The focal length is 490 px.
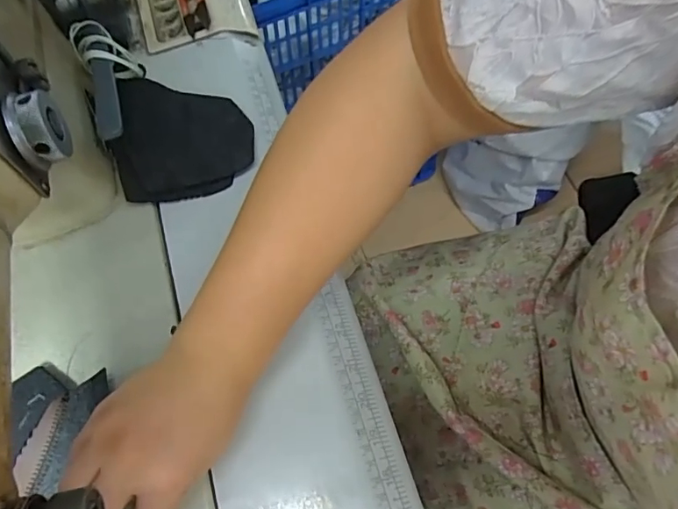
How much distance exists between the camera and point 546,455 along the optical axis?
0.430 meters

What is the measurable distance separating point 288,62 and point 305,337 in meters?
0.544

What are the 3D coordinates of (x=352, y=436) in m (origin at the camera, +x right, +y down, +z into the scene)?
(0.008, 0.118, 0.314)

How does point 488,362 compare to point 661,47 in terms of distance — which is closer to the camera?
point 661,47

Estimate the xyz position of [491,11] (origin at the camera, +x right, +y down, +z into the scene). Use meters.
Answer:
(0.065, -0.106, 0.243)

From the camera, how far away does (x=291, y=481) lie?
0.296 metres

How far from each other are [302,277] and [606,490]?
11.37 inches

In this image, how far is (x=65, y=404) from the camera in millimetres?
305

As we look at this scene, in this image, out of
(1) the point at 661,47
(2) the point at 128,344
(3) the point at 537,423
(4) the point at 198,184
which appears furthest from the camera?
(3) the point at 537,423

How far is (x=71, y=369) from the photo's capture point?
1.063ft

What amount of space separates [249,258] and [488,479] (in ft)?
1.086

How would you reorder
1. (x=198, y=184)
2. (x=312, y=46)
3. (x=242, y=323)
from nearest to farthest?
(x=242, y=323) → (x=198, y=184) → (x=312, y=46)

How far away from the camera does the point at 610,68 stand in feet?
0.780

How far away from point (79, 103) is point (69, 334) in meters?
0.177

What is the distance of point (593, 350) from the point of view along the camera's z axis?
319mm

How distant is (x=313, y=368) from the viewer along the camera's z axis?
329mm

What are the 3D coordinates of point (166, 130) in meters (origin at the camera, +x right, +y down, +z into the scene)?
(-0.139, -0.098, 0.389)

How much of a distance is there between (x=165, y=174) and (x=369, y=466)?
25.8 cm

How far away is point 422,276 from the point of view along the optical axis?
508mm

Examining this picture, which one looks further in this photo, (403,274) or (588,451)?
(403,274)

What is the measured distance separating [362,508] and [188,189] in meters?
0.257

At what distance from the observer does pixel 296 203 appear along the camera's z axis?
286mm

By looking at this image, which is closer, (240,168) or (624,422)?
(624,422)
